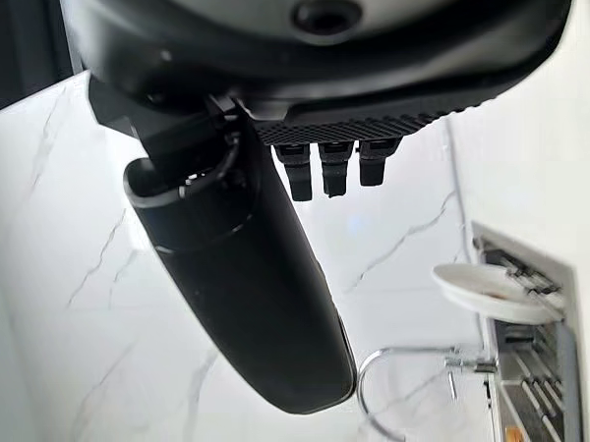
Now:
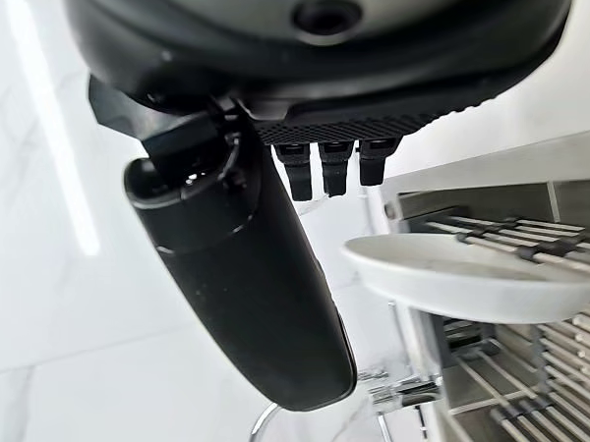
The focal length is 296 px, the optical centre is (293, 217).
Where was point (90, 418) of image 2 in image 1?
hidden
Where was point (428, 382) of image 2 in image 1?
[489, 361]
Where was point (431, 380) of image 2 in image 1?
[493, 361]
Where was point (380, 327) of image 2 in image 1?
[462, 321]
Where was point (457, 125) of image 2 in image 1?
[504, 219]
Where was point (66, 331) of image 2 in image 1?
hidden
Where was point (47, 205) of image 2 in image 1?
hidden
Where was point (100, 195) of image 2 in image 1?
hidden
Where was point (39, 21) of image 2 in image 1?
hidden
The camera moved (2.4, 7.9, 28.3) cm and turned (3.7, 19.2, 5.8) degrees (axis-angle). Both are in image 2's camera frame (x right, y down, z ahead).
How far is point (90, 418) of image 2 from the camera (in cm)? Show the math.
Match in image 1: hidden, so can't triangulate
Depth ≈ 51.4 cm
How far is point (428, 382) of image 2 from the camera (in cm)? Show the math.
Match in image 1: (489, 361)
Lens distortion: small
With the camera's turn undone = (489, 361) rotated by (-3.7, -19.2, -5.8) degrees = (384, 348)
Shift in x = 384 − 428 = -44 px
Pixels from centre = 384 − 293 = 91 px
Depth = (focal length × move right − pixels from centre × move ahead) ÷ shift = (296 × 2.4 − 91 × 28.3) ÷ (-44) = (710.4 − 2575.3) ÷ (-44) = -1864.9 ÷ (-44) = 42.4 cm
